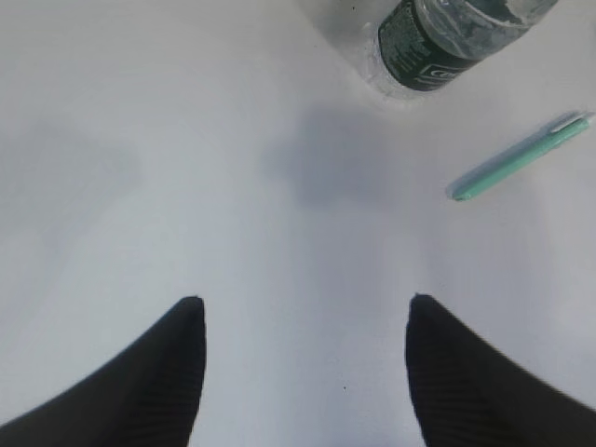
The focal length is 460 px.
**Seen from in front of a backlit sign showing this photo, does the pen near (574,126) appear to the right or left of the bottle near (431,39)?**
right

**On a slide of this picture viewed from its reverse side, which way from the green label near (414,60) is the pen near (574,126), left or right?**
left

**With the gripper at the image centre, which of its sides is more likely to bump the green label near (414,60), right or left?**
right

